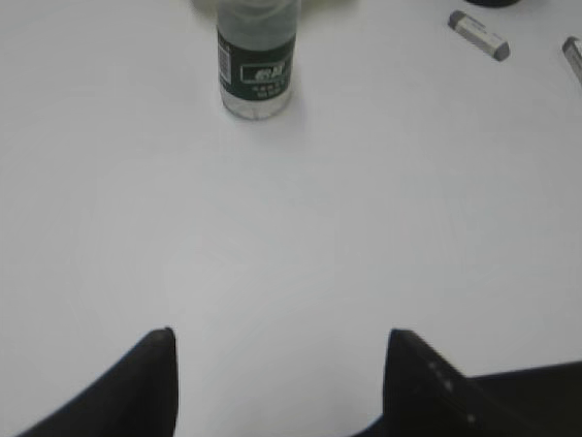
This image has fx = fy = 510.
Prompt: How far to go forward till I'm level with the bottle seen at (255, 28)?
1. 40.0 cm 2. 26.5 cm
Response: 2. 26.5 cm

Prompt: Give the horizontal offset in the image from the fingertips to the bottle seen at (255, 28). Answer in centimeters.
Response: 1.3 cm to the left

Prompt: wrist cam: the bottle seen at (255, 28) above or below the jaws' center line, how far
1. 7.6 cm down 2. 7.6 cm up
Response: 2. 7.6 cm up

